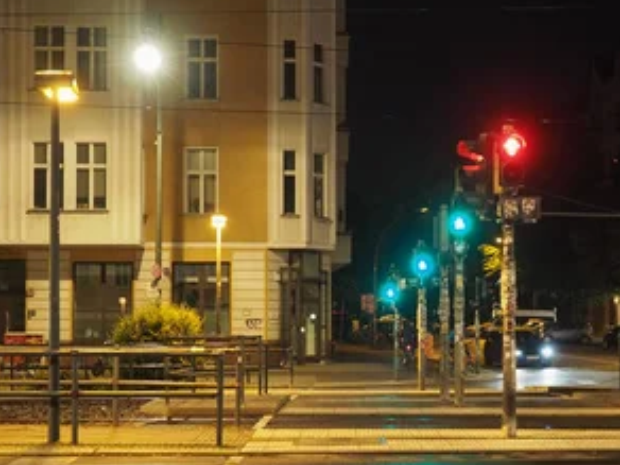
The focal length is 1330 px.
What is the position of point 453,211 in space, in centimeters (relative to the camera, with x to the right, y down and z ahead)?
(264, -39, 2434)

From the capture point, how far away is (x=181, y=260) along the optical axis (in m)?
43.2

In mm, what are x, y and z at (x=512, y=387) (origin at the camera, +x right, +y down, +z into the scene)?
(2749, 2101, 17787)

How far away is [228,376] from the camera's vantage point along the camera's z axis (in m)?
26.6

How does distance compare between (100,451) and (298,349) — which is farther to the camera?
(298,349)

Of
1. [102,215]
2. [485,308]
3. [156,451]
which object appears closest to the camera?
[156,451]

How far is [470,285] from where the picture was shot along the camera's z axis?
58.0 m

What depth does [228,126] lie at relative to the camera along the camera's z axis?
43386 mm

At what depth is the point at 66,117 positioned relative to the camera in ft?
141

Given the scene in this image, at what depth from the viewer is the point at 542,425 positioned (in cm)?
2069

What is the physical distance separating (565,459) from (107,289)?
2953 centimetres

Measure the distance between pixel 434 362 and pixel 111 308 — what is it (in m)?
10.7

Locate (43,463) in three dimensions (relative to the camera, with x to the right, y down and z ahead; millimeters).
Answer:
(-3130, 2729, 15753)

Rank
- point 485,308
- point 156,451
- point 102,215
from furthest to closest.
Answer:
point 485,308 > point 102,215 > point 156,451

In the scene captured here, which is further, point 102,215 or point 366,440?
point 102,215

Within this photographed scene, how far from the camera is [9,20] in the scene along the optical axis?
139ft

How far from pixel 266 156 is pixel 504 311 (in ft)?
84.0

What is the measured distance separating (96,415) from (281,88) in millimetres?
21519

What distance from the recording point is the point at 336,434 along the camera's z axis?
18.8 metres

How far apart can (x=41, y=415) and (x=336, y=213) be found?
2521cm

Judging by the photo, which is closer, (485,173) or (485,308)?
(485,173)

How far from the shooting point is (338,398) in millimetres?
27551

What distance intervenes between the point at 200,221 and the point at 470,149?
81.4 feet
